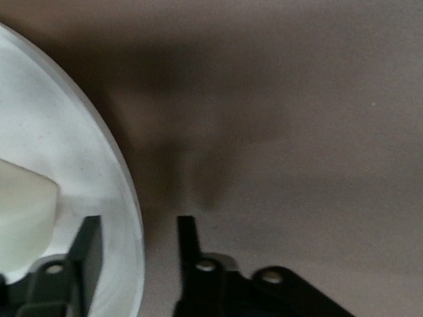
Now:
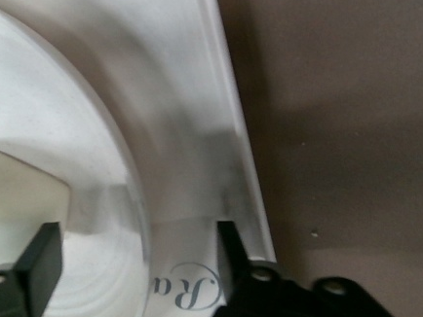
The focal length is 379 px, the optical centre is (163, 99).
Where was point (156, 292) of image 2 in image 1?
out of view
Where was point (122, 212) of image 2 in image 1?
moved
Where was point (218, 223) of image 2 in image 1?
on the gripper
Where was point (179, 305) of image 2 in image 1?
out of view
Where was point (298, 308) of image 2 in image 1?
on the gripper
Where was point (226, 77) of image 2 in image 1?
out of view
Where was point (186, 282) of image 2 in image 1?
out of view
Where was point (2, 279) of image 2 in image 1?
on the gripper
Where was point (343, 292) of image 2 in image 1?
on the gripper
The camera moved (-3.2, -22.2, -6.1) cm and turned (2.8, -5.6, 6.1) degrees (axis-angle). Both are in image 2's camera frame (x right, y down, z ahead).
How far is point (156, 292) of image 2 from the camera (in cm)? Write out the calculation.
Match in image 1: out of view, so can't triangulate
Estimated depth ≈ 18.6 cm
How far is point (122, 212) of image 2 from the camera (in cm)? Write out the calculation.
Match in image 1: it moved, so can't triangulate
Estimated depth ≈ 17.9 cm
